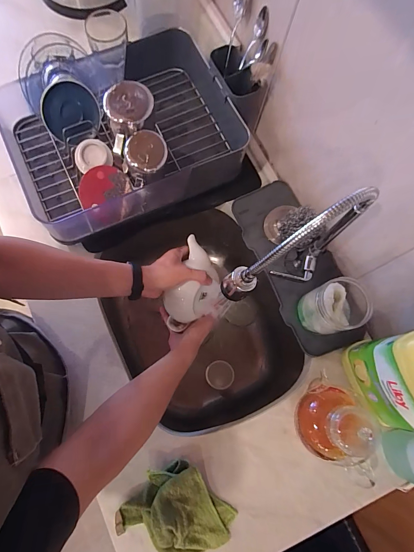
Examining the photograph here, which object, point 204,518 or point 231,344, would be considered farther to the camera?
point 231,344

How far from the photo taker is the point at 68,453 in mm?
289

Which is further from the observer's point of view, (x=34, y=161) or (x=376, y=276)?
(x=34, y=161)

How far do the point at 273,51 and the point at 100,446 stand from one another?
0.689 metres

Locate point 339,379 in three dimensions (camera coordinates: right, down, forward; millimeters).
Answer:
(238, 201, 540)

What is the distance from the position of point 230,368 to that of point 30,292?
1.632 feet

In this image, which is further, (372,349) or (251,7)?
(251,7)

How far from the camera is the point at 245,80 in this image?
60.4 cm

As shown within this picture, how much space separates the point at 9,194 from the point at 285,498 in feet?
2.658

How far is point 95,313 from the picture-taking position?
0.548 meters

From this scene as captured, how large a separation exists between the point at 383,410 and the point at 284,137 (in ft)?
1.757

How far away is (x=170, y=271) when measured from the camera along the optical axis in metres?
0.507

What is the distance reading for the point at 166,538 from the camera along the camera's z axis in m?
0.384

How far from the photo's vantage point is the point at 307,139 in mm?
598

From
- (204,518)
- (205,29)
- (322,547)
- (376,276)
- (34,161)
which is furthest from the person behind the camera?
(322,547)

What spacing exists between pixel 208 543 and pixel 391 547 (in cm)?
54.7

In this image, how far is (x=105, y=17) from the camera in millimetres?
773

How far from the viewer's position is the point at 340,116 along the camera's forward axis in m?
0.543

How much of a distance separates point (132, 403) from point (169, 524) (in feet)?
0.694

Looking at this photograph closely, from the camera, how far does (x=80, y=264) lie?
433 millimetres

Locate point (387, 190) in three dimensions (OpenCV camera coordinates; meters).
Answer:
(0.260, -0.117, 0.486)

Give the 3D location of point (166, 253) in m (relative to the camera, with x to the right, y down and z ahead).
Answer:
(-0.082, -0.032, 0.542)

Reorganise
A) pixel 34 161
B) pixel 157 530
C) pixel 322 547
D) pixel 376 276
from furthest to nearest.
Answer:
pixel 322 547
pixel 34 161
pixel 376 276
pixel 157 530
